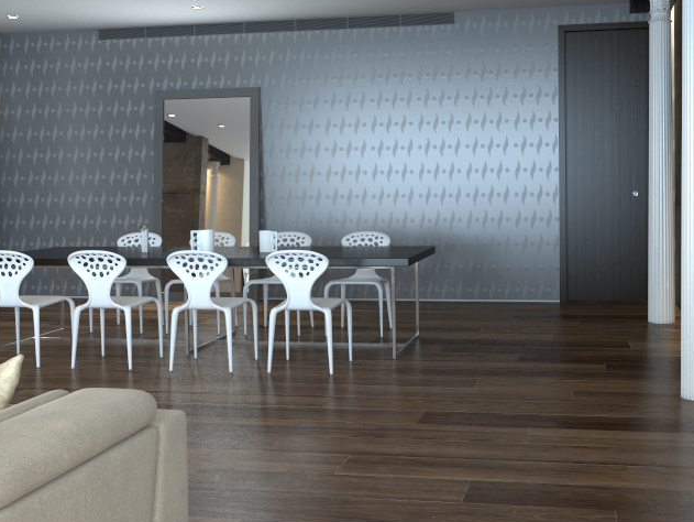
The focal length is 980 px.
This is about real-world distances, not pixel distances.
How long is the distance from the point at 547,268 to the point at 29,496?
320 inches

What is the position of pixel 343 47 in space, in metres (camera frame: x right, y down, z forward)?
(-0.04, -2.25, 10.24)

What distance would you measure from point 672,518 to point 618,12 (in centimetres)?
696

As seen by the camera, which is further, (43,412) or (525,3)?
(525,3)

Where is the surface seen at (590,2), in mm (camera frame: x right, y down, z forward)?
(2405, -2553, 9448)

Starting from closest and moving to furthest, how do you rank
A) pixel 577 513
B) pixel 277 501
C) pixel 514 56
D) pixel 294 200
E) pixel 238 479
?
pixel 577 513
pixel 277 501
pixel 238 479
pixel 514 56
pixel 294 200

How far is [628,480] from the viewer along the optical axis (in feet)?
13.5

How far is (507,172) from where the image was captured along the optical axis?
32.6ft

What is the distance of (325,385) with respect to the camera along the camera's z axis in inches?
243

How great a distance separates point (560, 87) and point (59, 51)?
556 cm

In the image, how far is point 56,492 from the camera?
2.36 m

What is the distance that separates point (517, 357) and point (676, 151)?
138 inches

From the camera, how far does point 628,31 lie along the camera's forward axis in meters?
9.59

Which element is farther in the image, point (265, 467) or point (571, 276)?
point (571, 276)

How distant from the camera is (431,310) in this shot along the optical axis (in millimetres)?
9530

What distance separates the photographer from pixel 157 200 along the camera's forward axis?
35.3 ft

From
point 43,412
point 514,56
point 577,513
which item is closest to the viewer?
point 43,412

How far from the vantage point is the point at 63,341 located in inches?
321

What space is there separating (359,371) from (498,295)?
3.79m

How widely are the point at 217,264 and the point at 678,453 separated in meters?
3.76

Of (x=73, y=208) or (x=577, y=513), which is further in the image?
(x=73, y=208)

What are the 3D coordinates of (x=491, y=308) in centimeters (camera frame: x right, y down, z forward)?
(141, 47, 951)

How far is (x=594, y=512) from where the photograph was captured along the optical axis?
3742 millimetres
